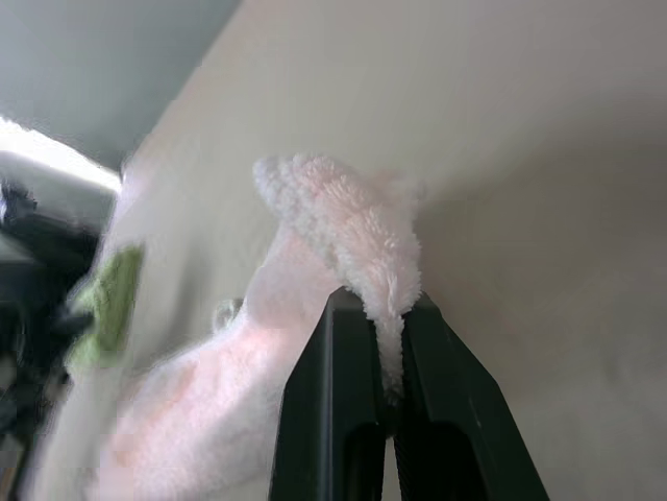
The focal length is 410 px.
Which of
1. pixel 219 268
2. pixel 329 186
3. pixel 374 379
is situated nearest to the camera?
pixel 374 379

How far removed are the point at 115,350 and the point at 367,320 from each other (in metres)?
0.54

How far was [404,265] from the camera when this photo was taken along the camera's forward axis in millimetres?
77

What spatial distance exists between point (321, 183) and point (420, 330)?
0.04 meters

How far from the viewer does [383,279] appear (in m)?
0.07

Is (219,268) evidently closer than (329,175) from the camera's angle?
No

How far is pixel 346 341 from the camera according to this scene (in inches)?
2.61

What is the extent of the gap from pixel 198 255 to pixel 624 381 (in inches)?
14.60

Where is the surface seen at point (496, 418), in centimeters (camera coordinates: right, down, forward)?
(2.5, 2.5, 6.0)

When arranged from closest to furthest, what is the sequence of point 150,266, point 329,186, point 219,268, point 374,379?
point 374,379
point 329,186
point 219,268
point 150,266

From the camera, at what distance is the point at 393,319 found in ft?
0.23

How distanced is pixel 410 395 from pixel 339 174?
51 mm

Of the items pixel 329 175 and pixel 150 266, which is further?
pixel 150 266

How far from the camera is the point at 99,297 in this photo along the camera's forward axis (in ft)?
1.76

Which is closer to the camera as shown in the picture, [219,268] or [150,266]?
[219,268]

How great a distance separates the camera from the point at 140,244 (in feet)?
2.01

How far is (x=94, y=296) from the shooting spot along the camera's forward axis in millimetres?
550

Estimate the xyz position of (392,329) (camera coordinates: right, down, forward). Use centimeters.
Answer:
(1.1, 1.3, 7.0)

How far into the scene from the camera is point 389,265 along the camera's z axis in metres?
0.08

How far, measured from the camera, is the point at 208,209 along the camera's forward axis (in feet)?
1.45

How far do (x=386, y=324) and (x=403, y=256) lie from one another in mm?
14

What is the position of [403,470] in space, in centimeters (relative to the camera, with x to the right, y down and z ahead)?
(1.3, 3.7, 6.8)

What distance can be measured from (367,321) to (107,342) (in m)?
0.53
